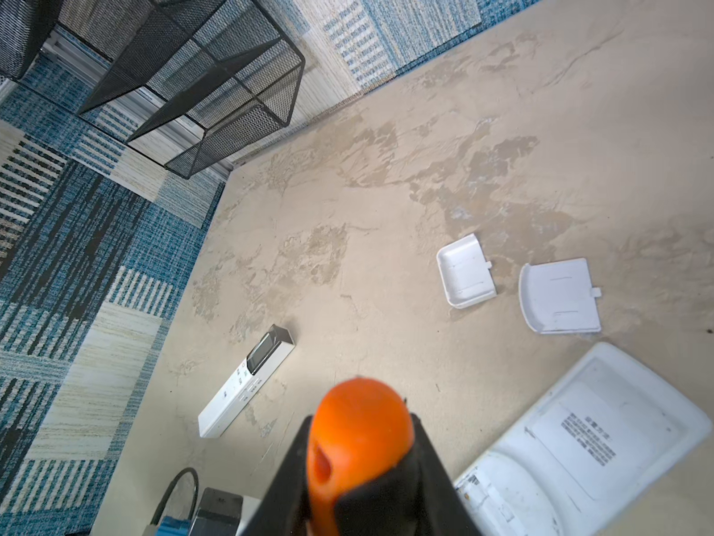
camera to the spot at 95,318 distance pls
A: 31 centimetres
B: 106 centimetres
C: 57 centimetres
C
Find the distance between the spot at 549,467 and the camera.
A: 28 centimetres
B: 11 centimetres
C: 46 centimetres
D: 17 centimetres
D
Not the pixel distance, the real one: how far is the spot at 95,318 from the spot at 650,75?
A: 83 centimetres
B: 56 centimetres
A
